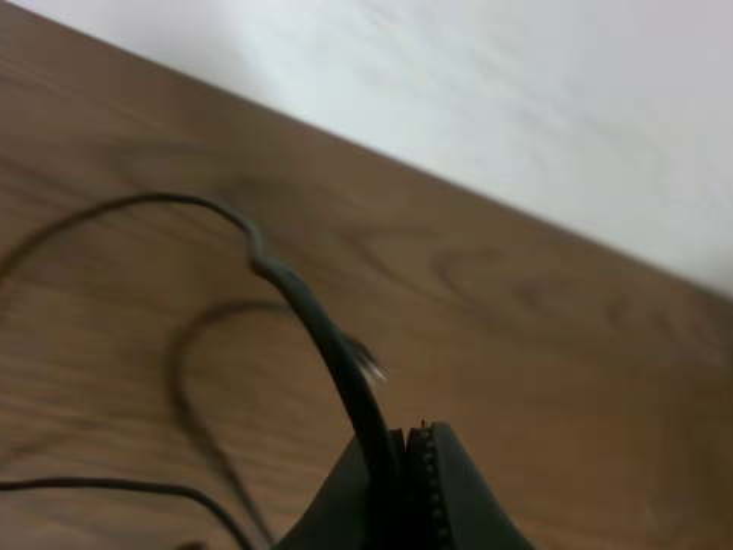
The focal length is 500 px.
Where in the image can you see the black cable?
(324, 333)

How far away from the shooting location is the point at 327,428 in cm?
37.8

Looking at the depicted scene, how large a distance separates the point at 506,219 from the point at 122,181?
374mm

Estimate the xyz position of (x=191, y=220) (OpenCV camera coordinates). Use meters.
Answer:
(-0.134, -0.042, 0.394)

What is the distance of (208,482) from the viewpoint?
334mm

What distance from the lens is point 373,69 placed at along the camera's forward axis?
0.41m

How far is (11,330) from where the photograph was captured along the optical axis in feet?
1.05

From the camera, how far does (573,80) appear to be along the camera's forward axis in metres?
0.39

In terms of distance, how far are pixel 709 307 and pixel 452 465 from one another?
75.3cm

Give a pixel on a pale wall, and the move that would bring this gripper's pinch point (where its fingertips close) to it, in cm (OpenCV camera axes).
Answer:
[600,122], offset (20.4, -17.0, 33.4)

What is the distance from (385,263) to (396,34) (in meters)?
0.19

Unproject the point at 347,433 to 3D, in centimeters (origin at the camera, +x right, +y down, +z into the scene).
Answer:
(-1.4, 12.2, 38.4)

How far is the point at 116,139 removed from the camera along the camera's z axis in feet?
1.29

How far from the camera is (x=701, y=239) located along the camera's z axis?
1.879 ft

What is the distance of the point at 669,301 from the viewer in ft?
2.05

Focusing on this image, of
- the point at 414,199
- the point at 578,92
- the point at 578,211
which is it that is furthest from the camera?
the point at 578,211

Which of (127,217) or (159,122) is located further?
(159,122)

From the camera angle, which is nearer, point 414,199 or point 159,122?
point 159,122

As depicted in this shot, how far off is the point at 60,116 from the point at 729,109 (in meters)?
0.54
